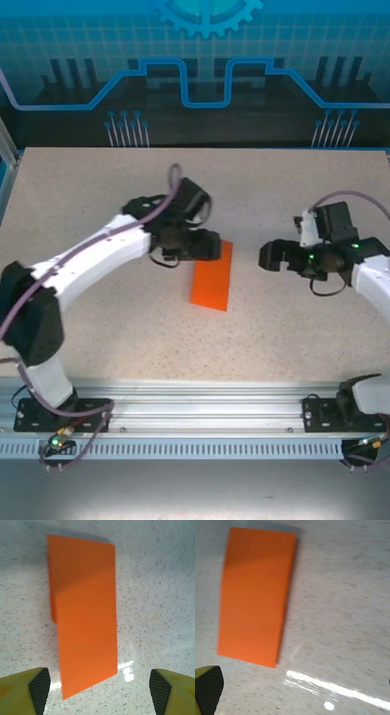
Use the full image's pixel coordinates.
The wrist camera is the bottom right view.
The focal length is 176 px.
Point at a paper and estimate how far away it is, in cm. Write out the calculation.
Pixel: (256, 594)
Endpoints: (242, 660), (264, 530)
Size in the image = √((264 − 242)² + (660 − 530)²) = 132 px
Physical size ≈ 18.9 cm
Distance from the camera = focal length × physical size / size in the image = 176 × 18.9 / 132 = 25.2 cm
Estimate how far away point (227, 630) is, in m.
0.258
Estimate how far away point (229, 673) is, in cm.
31.5
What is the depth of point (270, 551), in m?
0.236
